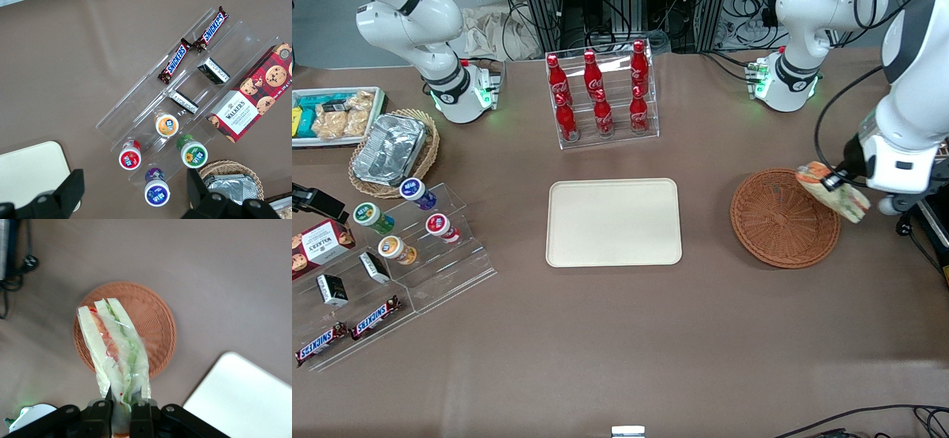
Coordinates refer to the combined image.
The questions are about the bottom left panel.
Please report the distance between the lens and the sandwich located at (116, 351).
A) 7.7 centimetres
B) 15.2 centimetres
B
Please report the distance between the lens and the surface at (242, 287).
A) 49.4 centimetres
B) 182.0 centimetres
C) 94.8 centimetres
A
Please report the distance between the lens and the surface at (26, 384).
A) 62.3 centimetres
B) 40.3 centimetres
A
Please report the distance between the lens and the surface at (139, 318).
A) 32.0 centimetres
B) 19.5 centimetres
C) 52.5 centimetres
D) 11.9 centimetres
C
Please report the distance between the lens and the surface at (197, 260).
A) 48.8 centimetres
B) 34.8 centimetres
A
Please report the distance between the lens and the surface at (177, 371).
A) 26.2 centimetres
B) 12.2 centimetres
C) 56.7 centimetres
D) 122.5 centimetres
C
